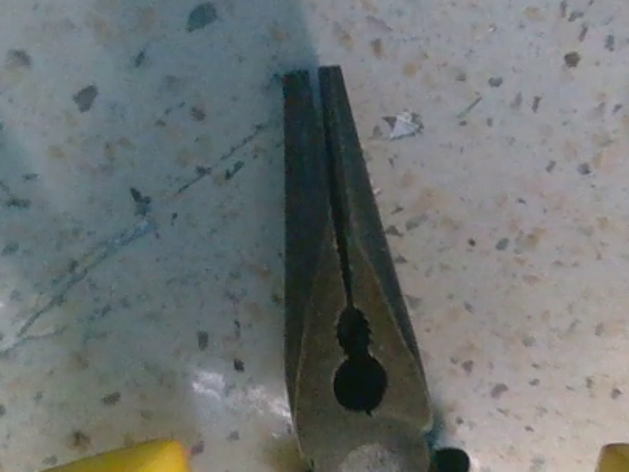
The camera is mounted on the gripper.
**How far does the pliers at (351,348) lie from the point of view of this shot? Reply in plain English.**
In this image, the depth of the pliers at (351,348) is roughly 87 mm.

**In the actual world, pixel (556,114) is how far from the pliers at (351,348)? Reply in plain English.**
As the crow flies, pixel (556,114) to the pliers at (351,348) is 48 mm.

**Along the viewing direction, how far away is pixel (517,229)? Reply in plain English.**
The distance from the camera to pixel (517,229) comes out to 96 mm.

**Is pixel (319,343) less than 40 mm out from the lens? (yes/no)**
No.

**Tell me how far into the scene pixel (407,388) sits, measured from the camera. Reply in plain English.**
Relative to the camera, pixel (407,388) sits at a depth of 88 mm.

**Give me the depth of pixel (556,114). Reply in plain English.**
The distance from the camera to pixel (556,114) is 91 mm.

